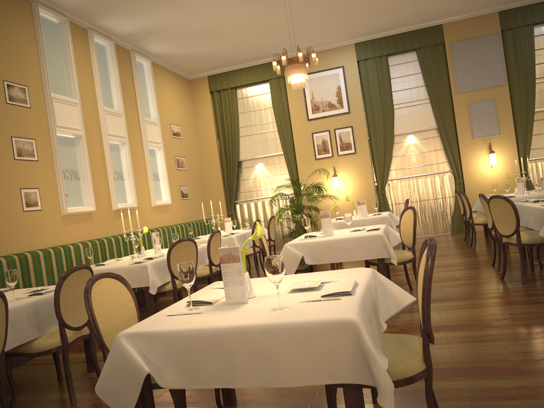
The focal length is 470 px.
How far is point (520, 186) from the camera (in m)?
7.857
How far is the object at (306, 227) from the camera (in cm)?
520.4
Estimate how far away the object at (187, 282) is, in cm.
227.0
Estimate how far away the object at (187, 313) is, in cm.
218.8
